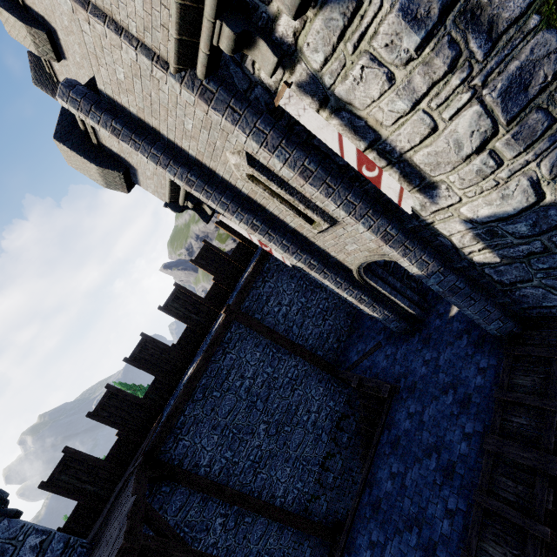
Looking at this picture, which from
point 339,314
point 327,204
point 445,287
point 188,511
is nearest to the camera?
point 327,204

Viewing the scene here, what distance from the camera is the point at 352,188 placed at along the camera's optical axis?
196 inches

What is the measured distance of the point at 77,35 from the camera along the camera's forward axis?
10.2m

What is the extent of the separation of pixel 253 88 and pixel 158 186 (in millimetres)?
4831

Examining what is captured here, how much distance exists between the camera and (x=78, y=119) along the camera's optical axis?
6.89 m

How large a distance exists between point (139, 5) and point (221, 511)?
12307 mm

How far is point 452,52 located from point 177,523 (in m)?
12.5

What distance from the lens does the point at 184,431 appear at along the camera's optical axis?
8.95 m

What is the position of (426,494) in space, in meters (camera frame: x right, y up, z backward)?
(3.20, -4.69, -6.04)

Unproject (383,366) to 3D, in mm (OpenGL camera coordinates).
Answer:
(3430, -2889, -9109)

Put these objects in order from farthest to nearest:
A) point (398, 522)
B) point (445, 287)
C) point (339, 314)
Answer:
point (339, 314) > point (398, 522) > point (445, 287)

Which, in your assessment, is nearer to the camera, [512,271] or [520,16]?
[520,16]

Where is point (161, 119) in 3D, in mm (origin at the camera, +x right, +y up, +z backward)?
(-2569, 3486, -6113)

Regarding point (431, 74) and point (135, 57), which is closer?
point (431, 74)

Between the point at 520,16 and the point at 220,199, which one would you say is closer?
the point at 520,16

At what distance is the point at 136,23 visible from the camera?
3.84 metres

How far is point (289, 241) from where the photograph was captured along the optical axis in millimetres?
7684

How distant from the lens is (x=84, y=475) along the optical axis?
862 cm

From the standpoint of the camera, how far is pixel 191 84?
426 centimetres

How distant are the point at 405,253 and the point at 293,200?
2587 mm

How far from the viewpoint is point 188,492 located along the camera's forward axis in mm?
8742

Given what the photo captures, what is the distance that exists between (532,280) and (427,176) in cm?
308

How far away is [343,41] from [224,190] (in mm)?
4454
